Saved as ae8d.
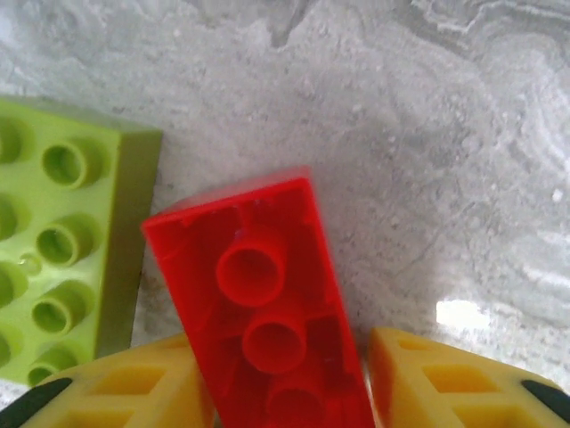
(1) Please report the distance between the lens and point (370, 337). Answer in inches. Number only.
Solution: 3.3
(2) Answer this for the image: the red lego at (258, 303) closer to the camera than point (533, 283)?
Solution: yes
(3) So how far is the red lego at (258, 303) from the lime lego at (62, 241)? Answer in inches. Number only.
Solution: 1.7
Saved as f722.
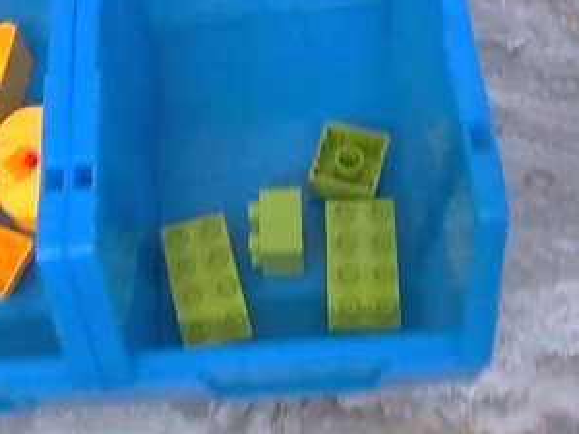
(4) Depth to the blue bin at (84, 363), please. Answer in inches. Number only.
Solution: 11.3
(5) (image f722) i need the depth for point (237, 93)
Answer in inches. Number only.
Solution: 16.4
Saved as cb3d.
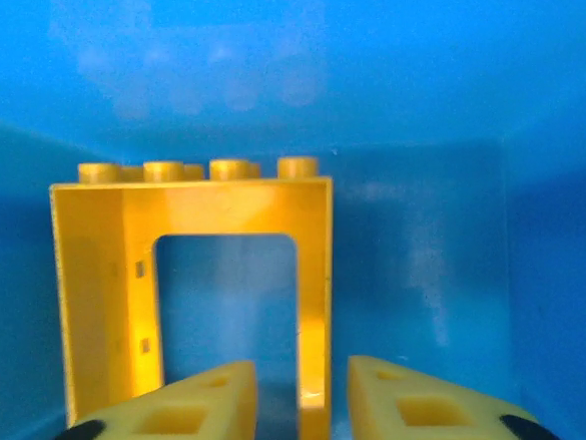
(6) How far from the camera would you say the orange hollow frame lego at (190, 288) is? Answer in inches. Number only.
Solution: 5.2
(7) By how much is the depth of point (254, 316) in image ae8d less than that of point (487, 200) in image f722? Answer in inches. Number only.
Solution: 7.7
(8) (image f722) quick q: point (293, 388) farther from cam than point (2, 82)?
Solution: no
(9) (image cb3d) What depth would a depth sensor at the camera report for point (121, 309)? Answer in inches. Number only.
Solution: 4.5
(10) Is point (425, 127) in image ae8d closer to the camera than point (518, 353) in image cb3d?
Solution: yes
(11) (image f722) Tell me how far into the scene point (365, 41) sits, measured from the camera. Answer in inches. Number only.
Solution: 16.8
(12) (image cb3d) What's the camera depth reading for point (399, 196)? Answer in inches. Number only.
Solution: 4.8
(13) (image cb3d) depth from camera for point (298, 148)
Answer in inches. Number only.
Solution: 4.9
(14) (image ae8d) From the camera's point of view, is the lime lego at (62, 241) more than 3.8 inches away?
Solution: no
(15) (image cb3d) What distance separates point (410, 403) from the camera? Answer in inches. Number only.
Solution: 2.8
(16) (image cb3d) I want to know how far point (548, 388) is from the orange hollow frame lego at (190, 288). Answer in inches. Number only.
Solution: 4.3
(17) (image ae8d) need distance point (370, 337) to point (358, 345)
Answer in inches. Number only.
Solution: 0.4
